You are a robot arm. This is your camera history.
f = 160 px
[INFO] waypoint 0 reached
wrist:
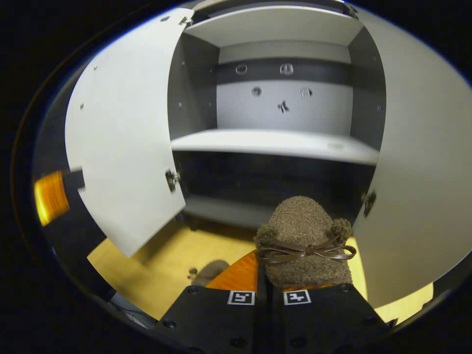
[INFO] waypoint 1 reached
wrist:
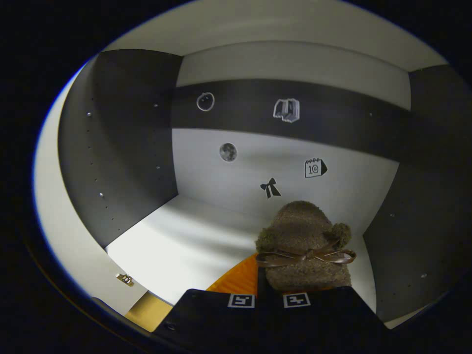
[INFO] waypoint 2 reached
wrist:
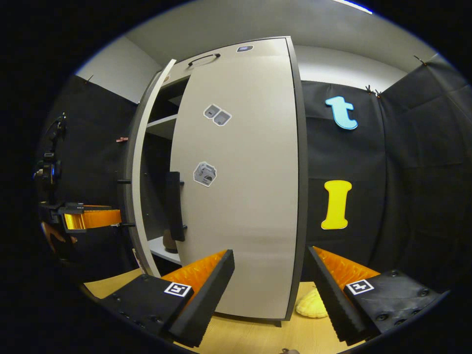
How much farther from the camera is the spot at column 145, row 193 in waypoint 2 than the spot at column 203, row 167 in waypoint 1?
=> 6.0 inches
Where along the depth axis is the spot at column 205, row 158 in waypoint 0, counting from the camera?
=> 21.3 inches
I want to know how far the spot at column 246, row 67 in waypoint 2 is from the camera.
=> 11.0 inches
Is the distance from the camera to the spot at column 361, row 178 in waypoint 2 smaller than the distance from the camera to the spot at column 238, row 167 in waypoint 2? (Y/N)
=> N
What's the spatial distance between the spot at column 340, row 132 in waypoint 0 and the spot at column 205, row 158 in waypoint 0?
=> 18.8 inches
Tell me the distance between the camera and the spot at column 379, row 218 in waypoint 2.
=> 24.9 inches
